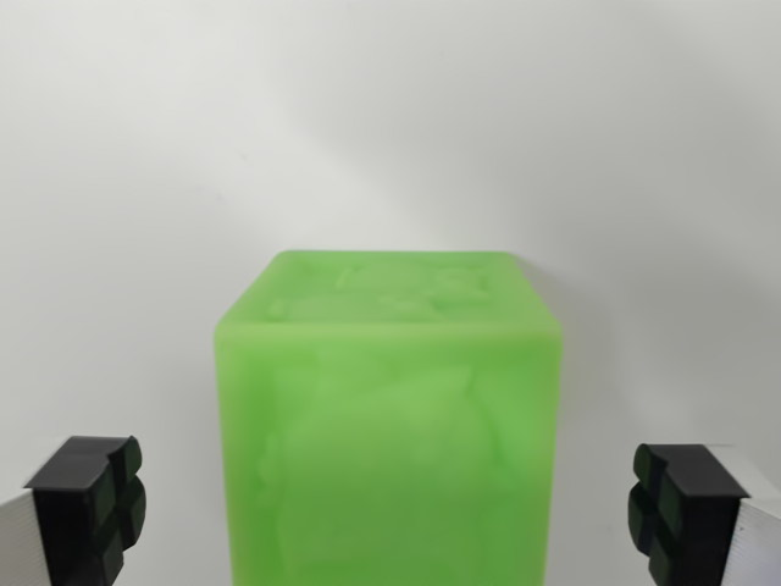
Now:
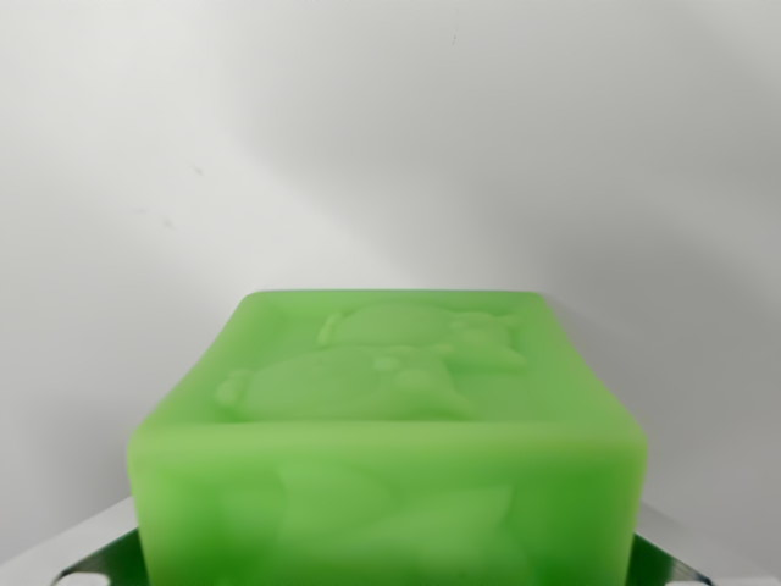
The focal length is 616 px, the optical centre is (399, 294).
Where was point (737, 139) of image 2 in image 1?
[656, 130]
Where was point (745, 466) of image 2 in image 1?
[670, 391]
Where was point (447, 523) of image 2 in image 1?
[427, 391]
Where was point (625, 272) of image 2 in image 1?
[571, 235]
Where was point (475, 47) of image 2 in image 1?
[453, 59]
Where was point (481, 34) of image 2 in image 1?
[458, 50]
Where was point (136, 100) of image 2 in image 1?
[193, 100]
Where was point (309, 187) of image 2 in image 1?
[326, 168]
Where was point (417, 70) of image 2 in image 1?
[409, 77]
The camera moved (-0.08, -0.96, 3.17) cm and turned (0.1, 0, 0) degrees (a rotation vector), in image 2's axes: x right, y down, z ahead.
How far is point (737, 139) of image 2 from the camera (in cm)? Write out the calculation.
Match in image 1: (656, 130)
Lens distortion: small
Corrected for the turn = (656, 130) rotated by (-0.1, 0, 0) degrees = (656, 131)
Shift in x = 656 - 737 = -81 px
Pixels from centre = 656 - 399 = 257 px
Depth = (focal length × move right - pixels from centre × move ahead) / shift = (616 × (-0.08) - 257 × 3.17) / (-81) = (-49.28 - 814.69) / (-81) = -863.97 / (-81) = 10.7 cm
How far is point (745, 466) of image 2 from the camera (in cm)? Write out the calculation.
Match in image 1: (670, 391)
Lens distortion: small
Corrected for the turn = (670, 391) rotated by (-0.1, 0, 0) degrees = (670, 392)
Shift in x = 670 - 745 = -75 px
Pixels from centre = 670 - 399 = 271 px
Depth = (focal length × move right - pixels from centre × move ahead) / shift = (616 × (-0.08) - 271 × 3.17) / (-75) = (-49.28 - 859.07) / (-75) = -908.35 / (-75) = 12.1 cm
